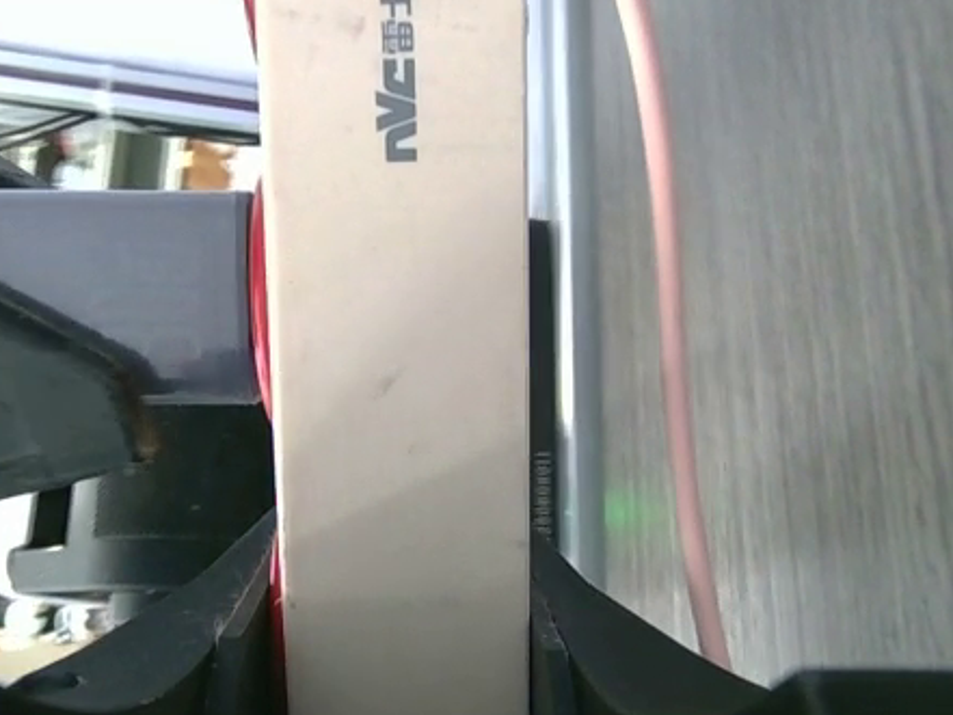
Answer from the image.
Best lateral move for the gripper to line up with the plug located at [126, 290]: left.
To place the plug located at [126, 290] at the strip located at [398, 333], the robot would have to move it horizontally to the right in the image.
